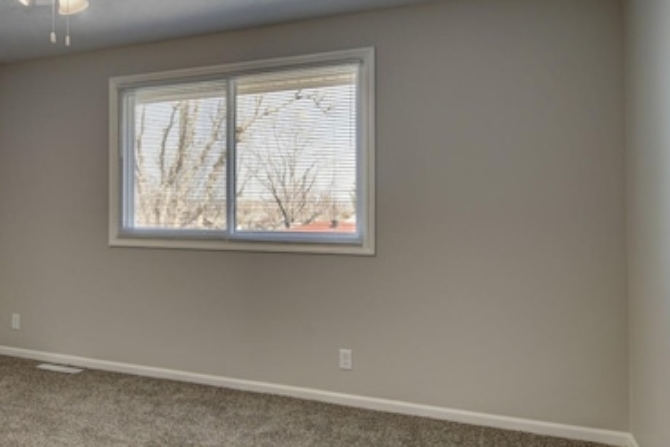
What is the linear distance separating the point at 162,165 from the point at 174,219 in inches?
16.9

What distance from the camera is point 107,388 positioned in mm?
3676

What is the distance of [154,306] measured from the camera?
399 cm

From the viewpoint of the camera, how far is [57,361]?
13.7 ft

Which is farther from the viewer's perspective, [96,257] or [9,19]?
[96,257]

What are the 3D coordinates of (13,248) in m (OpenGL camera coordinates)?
(-2.73, -0.22, -4.33)

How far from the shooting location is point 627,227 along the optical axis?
317 cm

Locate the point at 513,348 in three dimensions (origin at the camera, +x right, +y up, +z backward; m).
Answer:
(0.98, -0.70, -3.37)

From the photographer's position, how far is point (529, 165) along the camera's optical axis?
3.30 m

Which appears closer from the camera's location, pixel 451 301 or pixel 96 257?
pixel 451 301

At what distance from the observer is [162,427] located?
3084 millimetres

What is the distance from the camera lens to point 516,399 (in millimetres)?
3375

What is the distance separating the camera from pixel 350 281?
3.59 meters

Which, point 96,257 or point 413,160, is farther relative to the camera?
point 96,257

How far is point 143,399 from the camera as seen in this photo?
352cm

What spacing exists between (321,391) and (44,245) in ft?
8.32

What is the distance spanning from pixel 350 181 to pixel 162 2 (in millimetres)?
1613

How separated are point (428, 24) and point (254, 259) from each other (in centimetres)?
186

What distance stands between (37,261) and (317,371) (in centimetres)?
251

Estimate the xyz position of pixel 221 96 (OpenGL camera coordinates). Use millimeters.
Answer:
(-824, 918, -3879)

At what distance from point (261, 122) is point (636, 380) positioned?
259 centimetres
